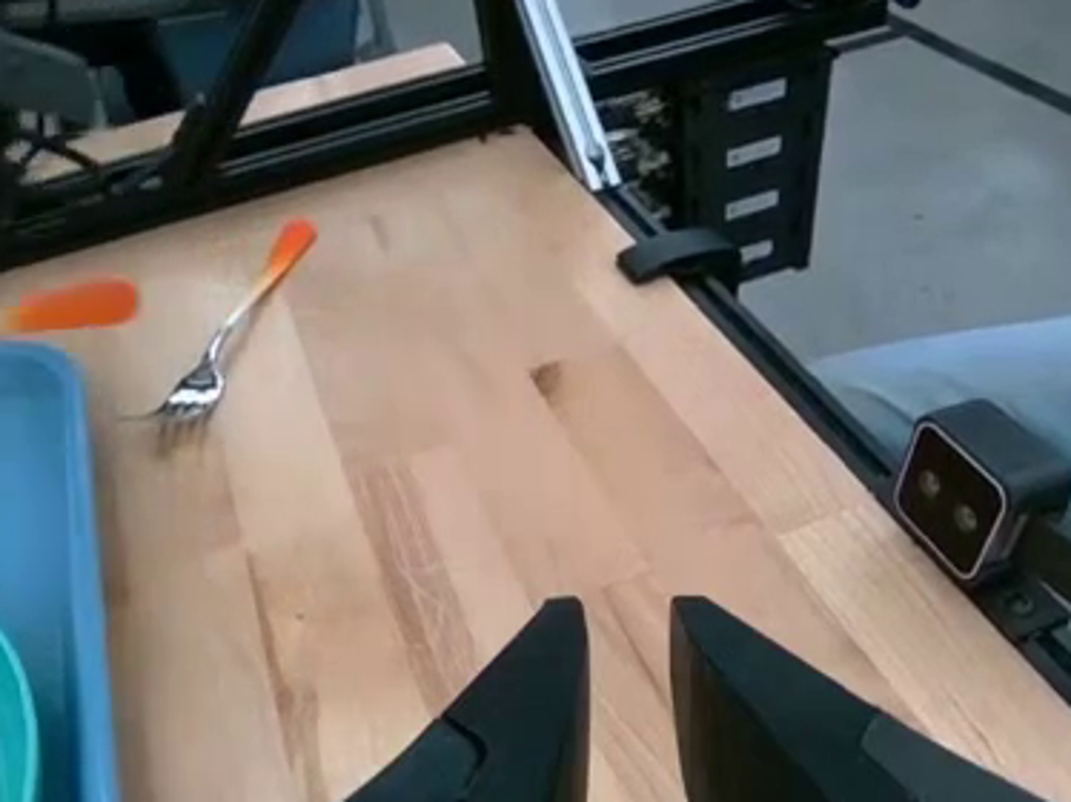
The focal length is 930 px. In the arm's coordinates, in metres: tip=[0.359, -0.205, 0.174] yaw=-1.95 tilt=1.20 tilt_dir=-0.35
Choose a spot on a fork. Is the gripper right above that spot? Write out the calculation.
Fork: pixel (224, 345)
Where the gripper would land: below the image
Offset right in the image ≈ -0.180 m
Offset up in the image ≈ 0.322 m
Image right, in the arm's axes = (cos(yaw), sin(yaw)) = (cos(-1.95), sin(-1.95)) = (-0.370, -0.929)
Image up, in the arm's axes = (-sin(yaw), cos(yaw)) = (0.929, -0.370)
Move = offset right · image right + offset up · image up = -0.180 · (-0.370, -0.929) + 0.322 · (0.929, -0.370) = (0.366, 0.048) m
Target = tip + move = (0.359, -0.205) + (0.366, 0.048) = (0.725, -0.157) m
Length of the move = √(0.366² + 0.048²) = 0.369 m
Lined up (within 0.02 m)? 0.369 ≥ 0.02, so no
